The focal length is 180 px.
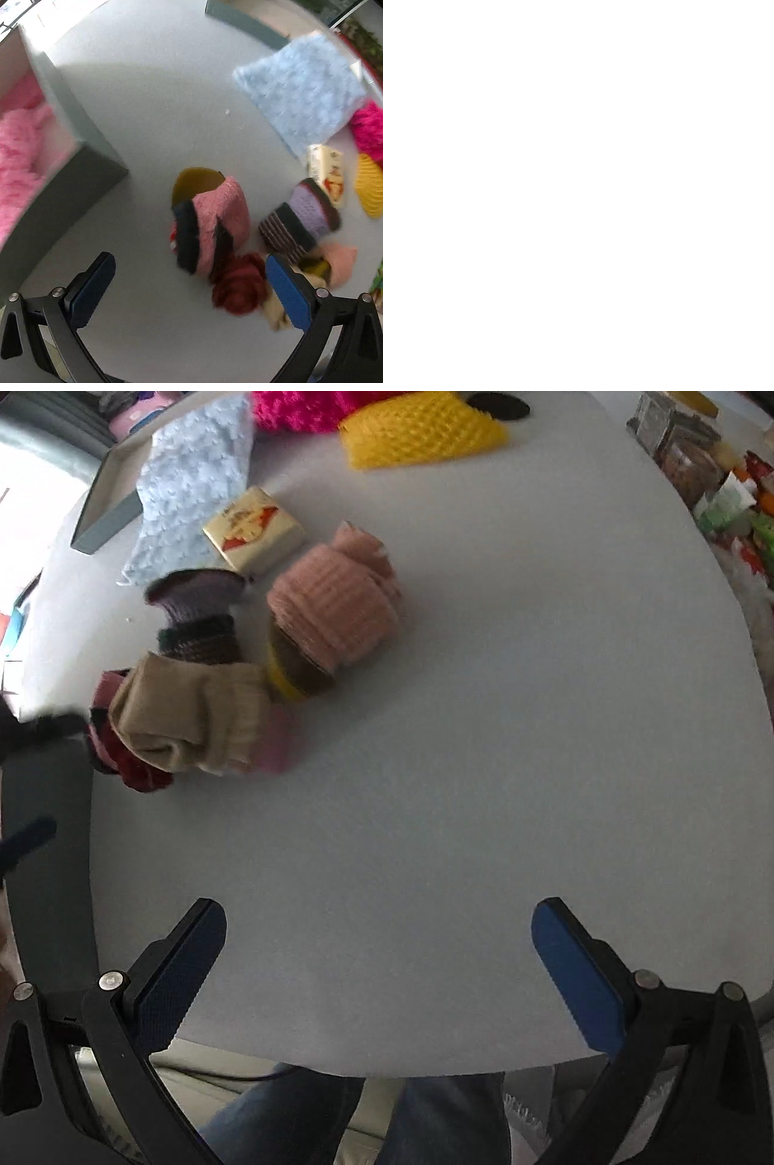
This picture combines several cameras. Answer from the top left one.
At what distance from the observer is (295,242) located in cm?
13.2

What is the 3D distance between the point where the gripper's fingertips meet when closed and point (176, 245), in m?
0.014

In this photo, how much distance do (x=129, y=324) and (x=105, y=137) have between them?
0.195 meters

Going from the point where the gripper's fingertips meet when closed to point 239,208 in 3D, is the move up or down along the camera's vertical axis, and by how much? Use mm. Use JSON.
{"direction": "up", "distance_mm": 31}

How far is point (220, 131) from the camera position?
168mm

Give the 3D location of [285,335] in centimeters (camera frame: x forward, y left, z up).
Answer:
(17.8, -14.1, -21.0)

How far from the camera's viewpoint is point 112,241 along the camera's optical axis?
5.94 inches

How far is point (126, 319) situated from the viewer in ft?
0.489

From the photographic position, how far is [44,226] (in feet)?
0.287

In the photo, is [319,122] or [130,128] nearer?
[130,128]

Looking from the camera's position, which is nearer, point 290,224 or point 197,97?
point 290,224

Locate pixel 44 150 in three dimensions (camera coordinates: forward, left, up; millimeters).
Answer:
(138, 151, 45)

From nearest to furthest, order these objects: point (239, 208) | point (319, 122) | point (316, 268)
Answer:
point (239, 208), point (316, 268), point (319, 122)

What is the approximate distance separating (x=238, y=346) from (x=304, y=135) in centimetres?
27.9

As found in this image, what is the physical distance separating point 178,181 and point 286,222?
0.326ft

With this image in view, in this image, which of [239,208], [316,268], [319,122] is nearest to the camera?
[239,208]

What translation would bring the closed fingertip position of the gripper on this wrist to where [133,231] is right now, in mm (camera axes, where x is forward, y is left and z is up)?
(26, 50, 7)

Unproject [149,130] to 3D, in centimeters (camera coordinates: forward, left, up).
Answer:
(15.8, 3.9, 5.6)

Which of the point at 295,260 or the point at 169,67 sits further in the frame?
the point at 169,67

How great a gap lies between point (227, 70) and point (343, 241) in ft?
0.926

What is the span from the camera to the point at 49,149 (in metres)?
0.139

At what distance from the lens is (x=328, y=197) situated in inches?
4.69

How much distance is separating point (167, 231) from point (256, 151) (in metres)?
0.116

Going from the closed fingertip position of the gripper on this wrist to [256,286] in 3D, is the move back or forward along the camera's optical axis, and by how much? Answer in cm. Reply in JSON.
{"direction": "back", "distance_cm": 2.0}

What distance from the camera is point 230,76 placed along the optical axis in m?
0.172

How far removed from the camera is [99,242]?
149 mm

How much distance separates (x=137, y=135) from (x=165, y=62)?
0.304 feet
